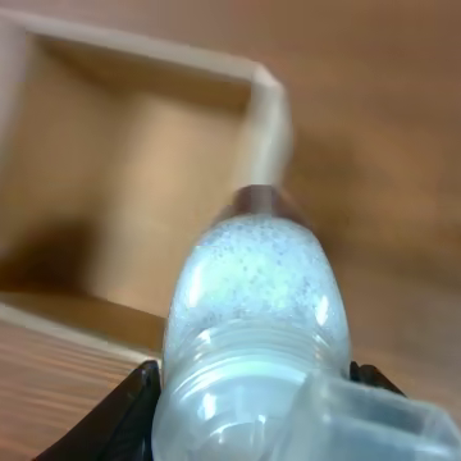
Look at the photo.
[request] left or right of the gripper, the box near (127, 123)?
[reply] Left.
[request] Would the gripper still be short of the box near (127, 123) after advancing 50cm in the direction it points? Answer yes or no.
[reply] no
